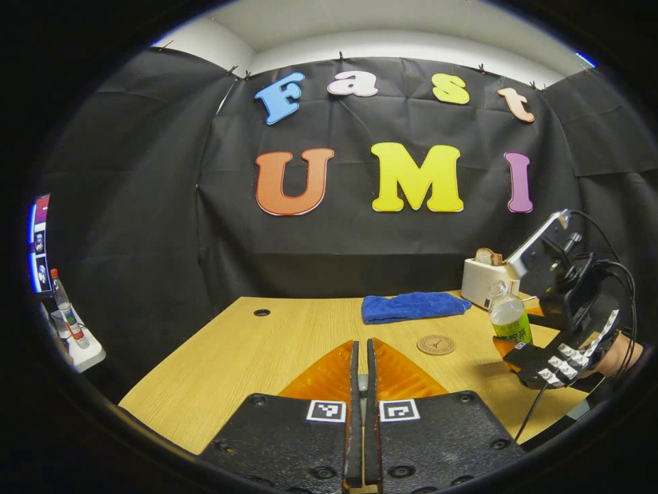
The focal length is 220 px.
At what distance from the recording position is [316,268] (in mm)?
768

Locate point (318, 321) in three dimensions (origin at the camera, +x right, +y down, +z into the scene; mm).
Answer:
(-35, 236, 585)

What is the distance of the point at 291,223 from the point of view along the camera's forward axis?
777mm

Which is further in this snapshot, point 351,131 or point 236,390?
point 351,131

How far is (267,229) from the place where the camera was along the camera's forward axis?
2.573 ft

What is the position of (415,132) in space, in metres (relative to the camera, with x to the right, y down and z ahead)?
(0.315, -0.507, 0.691)

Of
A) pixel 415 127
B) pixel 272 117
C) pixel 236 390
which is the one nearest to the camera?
pixel 236 390

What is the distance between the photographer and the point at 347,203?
29.69 inches

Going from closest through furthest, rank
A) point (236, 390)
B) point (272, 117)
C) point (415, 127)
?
point (236, 390) < point (415, 127) < point (272, 117)

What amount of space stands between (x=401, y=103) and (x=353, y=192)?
19.84 inches

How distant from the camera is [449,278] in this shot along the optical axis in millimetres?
704

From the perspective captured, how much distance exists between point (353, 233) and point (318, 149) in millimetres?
399

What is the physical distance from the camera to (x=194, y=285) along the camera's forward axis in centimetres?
75.1

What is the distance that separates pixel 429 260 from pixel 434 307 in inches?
8.38

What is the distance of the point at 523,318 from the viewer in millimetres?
188

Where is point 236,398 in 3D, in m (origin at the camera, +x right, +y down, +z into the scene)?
(-0.166, 0.275, 0.255)

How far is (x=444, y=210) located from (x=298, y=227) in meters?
0.528

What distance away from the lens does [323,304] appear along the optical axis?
0.714m

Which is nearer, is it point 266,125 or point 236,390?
point 236,390

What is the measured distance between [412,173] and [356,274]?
46.1 cm

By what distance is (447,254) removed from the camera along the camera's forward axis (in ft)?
2.285

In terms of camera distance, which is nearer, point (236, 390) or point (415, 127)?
point (236, 390)

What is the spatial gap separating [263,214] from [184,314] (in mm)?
549
